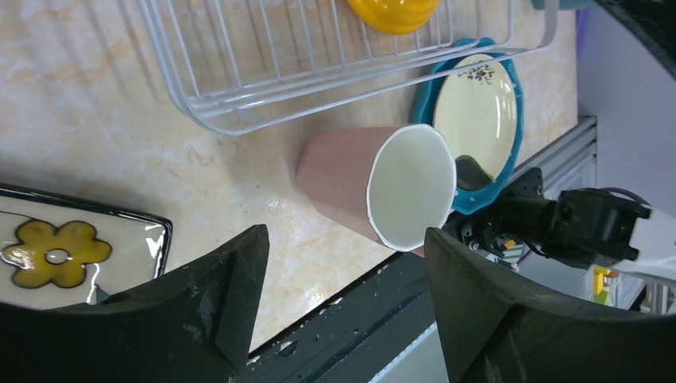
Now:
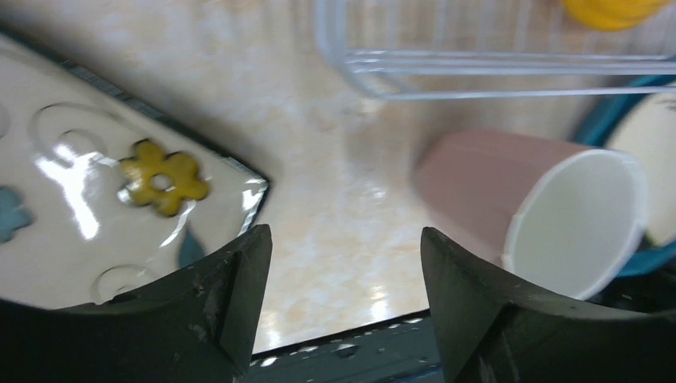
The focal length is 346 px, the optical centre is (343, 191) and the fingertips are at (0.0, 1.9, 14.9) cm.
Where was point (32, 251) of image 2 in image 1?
out of view
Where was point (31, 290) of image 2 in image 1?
out of view
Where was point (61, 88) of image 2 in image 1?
out of view
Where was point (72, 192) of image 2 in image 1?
out of view
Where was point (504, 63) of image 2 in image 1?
[335, 77]
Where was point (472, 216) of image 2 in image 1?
[342, 199]
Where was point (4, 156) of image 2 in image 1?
out of view
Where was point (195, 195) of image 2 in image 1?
[97, 258]
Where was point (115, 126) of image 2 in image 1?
out of view
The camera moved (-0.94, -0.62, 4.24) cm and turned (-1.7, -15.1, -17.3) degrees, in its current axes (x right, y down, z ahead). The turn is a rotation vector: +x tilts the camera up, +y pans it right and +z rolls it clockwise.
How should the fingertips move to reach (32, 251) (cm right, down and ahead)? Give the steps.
Same point in image 1: out of view, so can't triangulate
Depth ≈ 19.2 cm
Right of the camera ≈ -17.6 cm
Down from the camera ≈ 3.4 cm
From the fingertips = (right, down, depth) - fingertips = (-17.6, 3.4, 19.2) - (0.0, 1.9, 14.9) = (-17.6, 1.5, 4.3) cm
Between the fingers? no
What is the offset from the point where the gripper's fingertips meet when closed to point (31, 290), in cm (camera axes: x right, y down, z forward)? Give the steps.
Same point in image 1: out of view, so can't triangulate
Depth ≈ 19.8 cm
Right of the camera ≈ -18.1 cm
Down from the camera ≈ 5.8 cm
From the fingertips = (right, down, depth) - fingertips = (-18.1, 5.8, 19.8) - (0.0, 1.9, 14.9) = (-18.1, 3.9, 4.9) cm
Between the fingers? no
